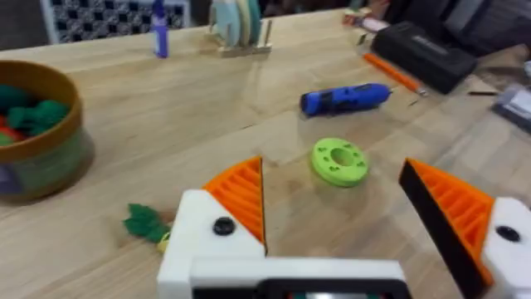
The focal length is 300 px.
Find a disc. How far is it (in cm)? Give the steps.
Location: (340, 163)
Opposite edges: (318, 141), (358, 181)
Apparent size = √((358 - 318)² + (181 - 141)²) = 57 px
Real size ≈ 8.7 cm
Distance from the camera = focal length × real size / apparent size = 300 × 8.7 / 57 = 45.8 cm
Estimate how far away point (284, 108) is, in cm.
55.5
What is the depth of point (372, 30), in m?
0.904
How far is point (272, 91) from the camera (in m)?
0.581
